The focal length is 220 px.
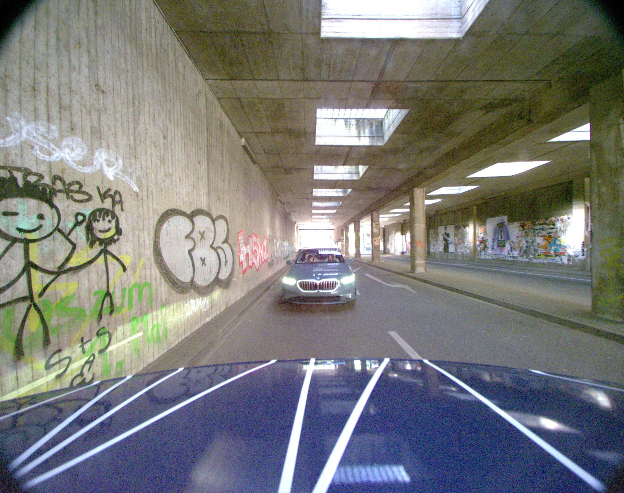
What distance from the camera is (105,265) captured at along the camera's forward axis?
2.28 m

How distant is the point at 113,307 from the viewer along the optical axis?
2358mm

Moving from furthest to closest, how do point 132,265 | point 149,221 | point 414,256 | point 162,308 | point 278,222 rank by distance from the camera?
point 278,222 → point 414,256 → point 162,308 → point 149,221 → point 132,265

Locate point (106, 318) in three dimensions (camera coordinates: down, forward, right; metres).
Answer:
(0.72, 2.26, -2.14)

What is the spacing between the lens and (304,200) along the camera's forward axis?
15.5 m

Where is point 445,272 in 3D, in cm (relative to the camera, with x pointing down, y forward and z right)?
(131, 1233, 744)

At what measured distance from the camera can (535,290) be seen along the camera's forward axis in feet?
24.2

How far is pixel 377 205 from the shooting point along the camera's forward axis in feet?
53.1

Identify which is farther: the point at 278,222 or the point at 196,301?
the point at 278,222

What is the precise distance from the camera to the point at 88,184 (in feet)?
6.98

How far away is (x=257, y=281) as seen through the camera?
28.2ft

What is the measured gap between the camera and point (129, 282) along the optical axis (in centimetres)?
258

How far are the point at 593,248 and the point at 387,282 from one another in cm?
621

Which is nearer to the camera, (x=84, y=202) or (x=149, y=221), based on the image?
(x=84, y=202)

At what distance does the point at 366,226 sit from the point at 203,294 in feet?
127

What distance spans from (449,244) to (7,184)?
81.9ft

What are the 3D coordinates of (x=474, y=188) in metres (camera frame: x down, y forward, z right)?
(-3.78, 13.66, 10.03)

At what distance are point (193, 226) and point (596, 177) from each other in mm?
7123

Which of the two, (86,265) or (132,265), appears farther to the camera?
(132,265)

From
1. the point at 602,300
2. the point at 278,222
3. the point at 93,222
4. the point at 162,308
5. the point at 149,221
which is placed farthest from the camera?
the point at 278,222

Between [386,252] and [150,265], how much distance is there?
39.4 m

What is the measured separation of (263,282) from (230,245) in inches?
166

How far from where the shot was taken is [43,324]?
5.72ft
